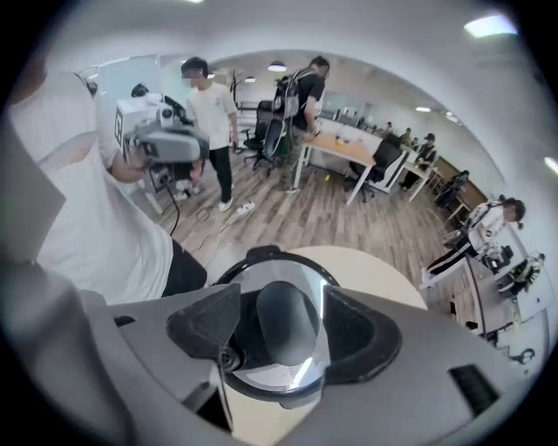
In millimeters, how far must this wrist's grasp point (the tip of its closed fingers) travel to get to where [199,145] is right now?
170

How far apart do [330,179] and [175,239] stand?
277.2 centimetres

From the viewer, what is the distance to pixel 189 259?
531 mm

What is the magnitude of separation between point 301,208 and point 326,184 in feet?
3.133

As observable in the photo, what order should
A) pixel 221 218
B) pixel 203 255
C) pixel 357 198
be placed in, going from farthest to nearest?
pixel 357 198, pixel 221 218, pixel 203 255

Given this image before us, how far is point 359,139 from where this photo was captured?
6.669 feet

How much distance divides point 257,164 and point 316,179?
4.086 ft

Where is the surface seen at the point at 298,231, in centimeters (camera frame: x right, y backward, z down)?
(21.8, -157.5, 11.0)

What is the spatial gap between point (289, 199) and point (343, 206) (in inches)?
35.72

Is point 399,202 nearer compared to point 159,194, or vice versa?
point 159,194

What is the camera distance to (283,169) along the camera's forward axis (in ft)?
6.138

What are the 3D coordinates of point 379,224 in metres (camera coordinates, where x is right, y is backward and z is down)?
(1.605, -1.837, 0.034)

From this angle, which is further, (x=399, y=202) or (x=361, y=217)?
(x=399, y=202)

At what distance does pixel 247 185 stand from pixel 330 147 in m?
1.366

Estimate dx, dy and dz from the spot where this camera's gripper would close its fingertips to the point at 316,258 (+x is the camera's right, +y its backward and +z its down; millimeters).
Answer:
(146, -391, 89)

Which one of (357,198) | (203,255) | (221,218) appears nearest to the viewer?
(203,255)

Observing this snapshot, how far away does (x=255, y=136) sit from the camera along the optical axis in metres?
2.412

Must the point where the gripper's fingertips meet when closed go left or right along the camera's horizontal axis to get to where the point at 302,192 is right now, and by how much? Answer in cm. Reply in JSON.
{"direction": "right", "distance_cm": 35.8}

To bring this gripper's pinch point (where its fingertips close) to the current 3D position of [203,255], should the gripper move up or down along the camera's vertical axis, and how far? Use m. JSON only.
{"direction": "down", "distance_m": 0.291}

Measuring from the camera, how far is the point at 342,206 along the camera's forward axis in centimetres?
199.7

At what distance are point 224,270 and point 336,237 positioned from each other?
133.2 cm

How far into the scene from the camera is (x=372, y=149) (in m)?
2.066

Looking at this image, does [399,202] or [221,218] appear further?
[399,202]

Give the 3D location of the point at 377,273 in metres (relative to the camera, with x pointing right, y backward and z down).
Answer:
(0.415, -0.470, 0.219)

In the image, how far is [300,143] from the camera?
5.170 ft

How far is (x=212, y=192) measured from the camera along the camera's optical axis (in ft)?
6.091

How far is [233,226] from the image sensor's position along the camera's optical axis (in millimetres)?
1502
